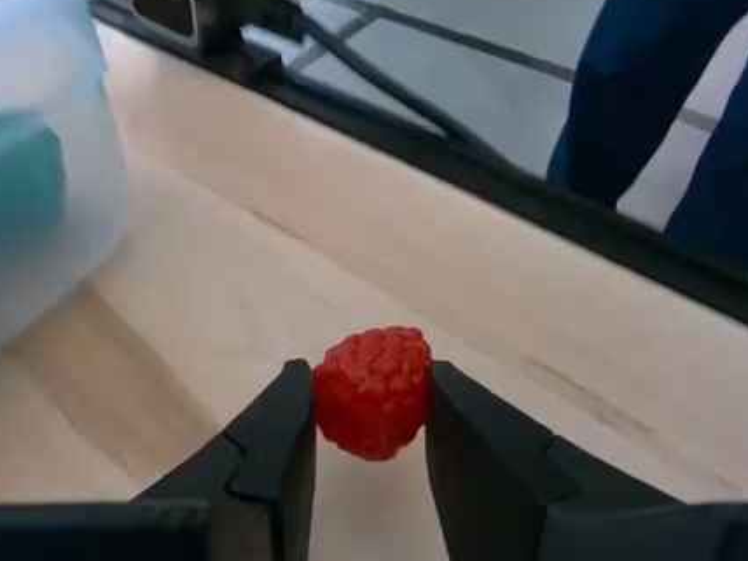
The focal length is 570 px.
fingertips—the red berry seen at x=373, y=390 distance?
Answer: 0.013 metres.
